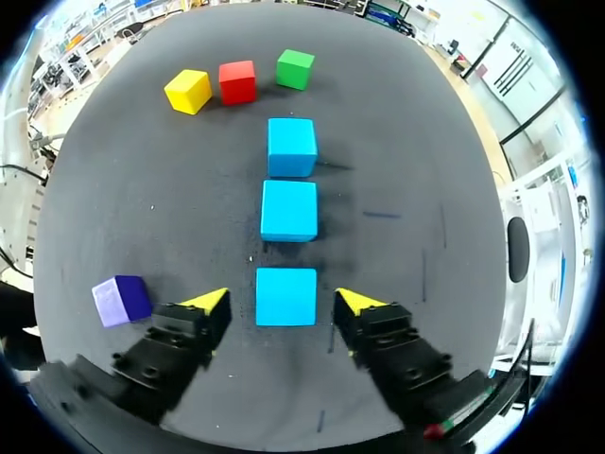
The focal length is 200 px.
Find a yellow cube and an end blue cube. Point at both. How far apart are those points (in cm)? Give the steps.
Yellow cube: pixel (187, 92), depth ≈ 12.3 cm
End blue cube: pixel (285, 296), depth ≈ 9.4 cm
Difference in the image plane ≈ 16.4 cm
Depth difference = 12.3 − 9.4 = 2.9 cm
Straight-line distance = √(difference in the image plane² + depth difference²) = √(16.4² + 2.9²) = 16.7 cm
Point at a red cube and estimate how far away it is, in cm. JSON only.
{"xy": [237, 82], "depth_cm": 13.2}
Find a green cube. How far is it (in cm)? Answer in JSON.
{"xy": [295, 69], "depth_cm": 14.5}
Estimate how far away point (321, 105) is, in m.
0.164
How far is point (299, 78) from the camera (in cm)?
15.5
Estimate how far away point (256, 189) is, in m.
0.137
